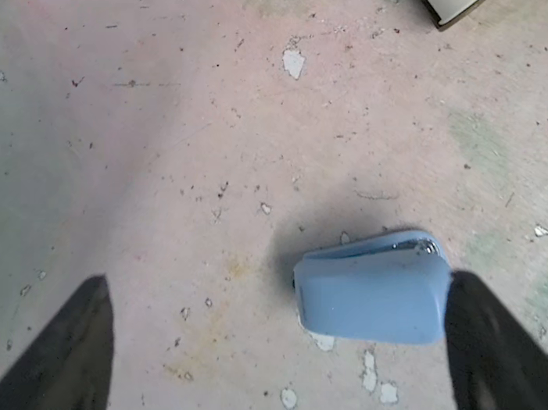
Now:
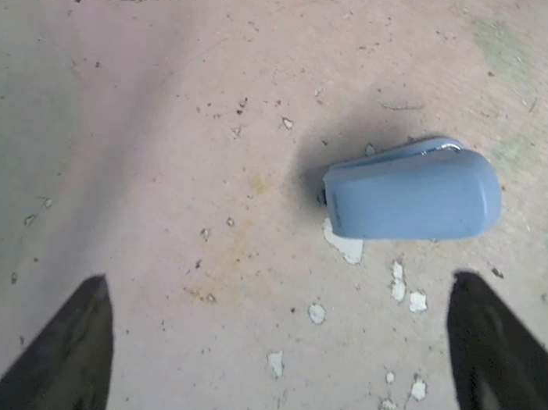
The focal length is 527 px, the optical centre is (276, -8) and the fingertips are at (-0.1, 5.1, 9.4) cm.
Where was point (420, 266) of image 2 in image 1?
[391, 358]
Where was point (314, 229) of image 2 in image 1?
[288, 314]
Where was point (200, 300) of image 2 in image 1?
[178, 377]
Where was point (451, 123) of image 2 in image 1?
[426, 215]
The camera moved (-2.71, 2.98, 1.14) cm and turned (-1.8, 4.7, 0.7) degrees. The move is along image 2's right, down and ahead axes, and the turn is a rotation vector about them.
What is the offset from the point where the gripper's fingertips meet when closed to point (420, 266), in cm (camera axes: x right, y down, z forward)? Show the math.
Same point in image 1: (391, 358)
Lens distortion: small
With the camera's turn undone = (391, 358) rotated by (1.8, -4.7, -0.7) degrees = (349, 328)
Disparity in x = 349 − 420 = -71 px
Pixels from centre = 349 − 276 = 73 px
Depth = (focal length × move right − pixels from centre × move ahead) ÷ disparity = (527 × (-2.71) − 73 × 1.14) ÷ (-71) = (-1428.17 − 83.22) ÷ (-71) = -1511.39 ÷ (-71) = 21.3 cm
Right of the camera ≈ 5.8 cm
Down from the camera ≈ 10.3 cm
From the fingertips = (right, down, depth) − fingertips = (5.8, 10.3, 21.3) − (-0.1, 5.1, 9.4) = (5.9, 5.2, 11.9) cm
Would closing now pinch that exact spot? no
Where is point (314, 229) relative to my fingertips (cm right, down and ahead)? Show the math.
Same point in image 1: (288, 314)
Lens distortion: small
With the camera's turn undone = (288, 314) rotated by (1.8, -4.7, -0.7) degrees = (249, 292)
Disparity in x = 249 − 314 = -65 px
Pixels from centre = 249 − 276 = -27 px
Depth = (focal length × move right − pixels from centre × move ahead) ÷ disparity = (527 × (-2.71) − (-27) × 1.14) ÷ (-65) = (-1428.17 − (-30.78)) ÷ (-65) = -1397.39 ÷ (-65) = 21.5 cm
Right of the camera ≈ 1.6 cm
Down from the camera ≈ 9.0 cm
From the fingertips = (right, down, depth) − fingertips = (1.6, 9.0, 21.5) − (-0.1, 5.1, 9.4) = (1.7, 3.9, 12.1) cm
Would closing now pinch that exact spot? no
